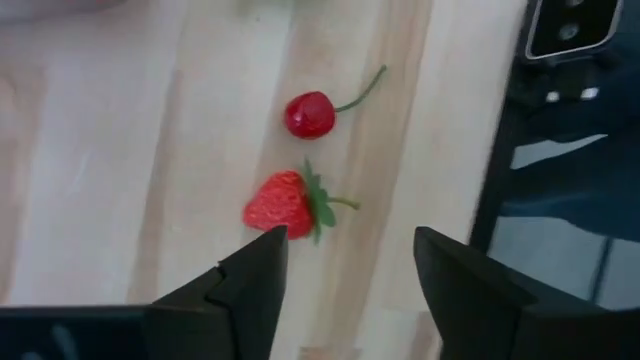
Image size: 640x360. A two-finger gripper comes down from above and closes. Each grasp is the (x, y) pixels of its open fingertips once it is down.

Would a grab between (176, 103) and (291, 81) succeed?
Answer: No

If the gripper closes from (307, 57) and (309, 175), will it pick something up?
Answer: No

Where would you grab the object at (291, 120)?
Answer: [[250, 117], [355, 119]]

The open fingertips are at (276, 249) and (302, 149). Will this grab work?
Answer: Yes

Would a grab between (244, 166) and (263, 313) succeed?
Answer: No

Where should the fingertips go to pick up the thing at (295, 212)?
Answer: [[279, 251], [291, 147]]

